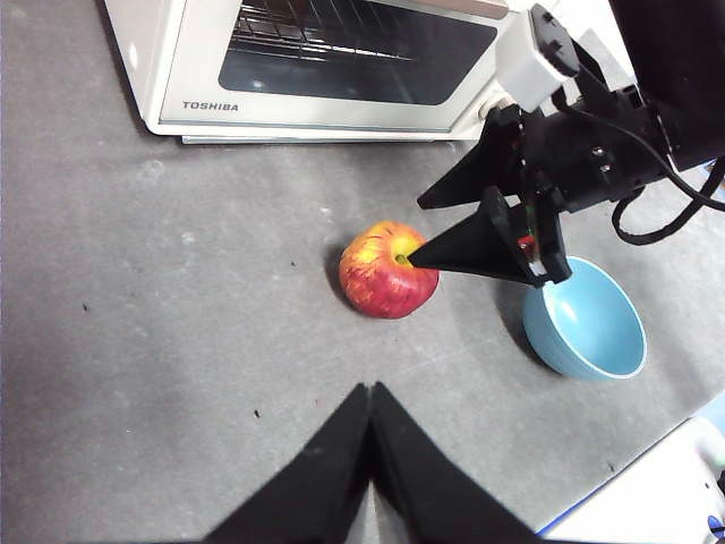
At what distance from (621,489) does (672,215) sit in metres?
0.486

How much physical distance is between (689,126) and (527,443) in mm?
274

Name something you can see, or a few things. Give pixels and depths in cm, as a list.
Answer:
- bowl (585, 321): 52.3 cm
- apple (390, 270): 37.6 cm

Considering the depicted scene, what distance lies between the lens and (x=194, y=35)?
31.7 centimetres

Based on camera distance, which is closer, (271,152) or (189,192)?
(189,192)

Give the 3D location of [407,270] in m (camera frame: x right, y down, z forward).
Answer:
(0.027, -0.002, 0.380)

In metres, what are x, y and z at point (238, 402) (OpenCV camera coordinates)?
(-0.086, 0.084, 0.334)

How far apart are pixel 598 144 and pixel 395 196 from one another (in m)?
0.233

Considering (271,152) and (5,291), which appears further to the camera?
(271,152)

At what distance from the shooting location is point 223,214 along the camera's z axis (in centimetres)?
40.1

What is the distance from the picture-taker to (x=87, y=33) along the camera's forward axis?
1.404ft

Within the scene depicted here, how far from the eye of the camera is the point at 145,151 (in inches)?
15.59

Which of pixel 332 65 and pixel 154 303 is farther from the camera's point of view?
pixel 332 65

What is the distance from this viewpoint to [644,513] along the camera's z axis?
0.450 m

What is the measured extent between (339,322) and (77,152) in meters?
0.225

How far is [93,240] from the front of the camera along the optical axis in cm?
34.2

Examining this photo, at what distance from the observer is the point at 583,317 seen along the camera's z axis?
524 millimetres

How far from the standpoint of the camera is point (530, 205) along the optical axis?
1.072 feet
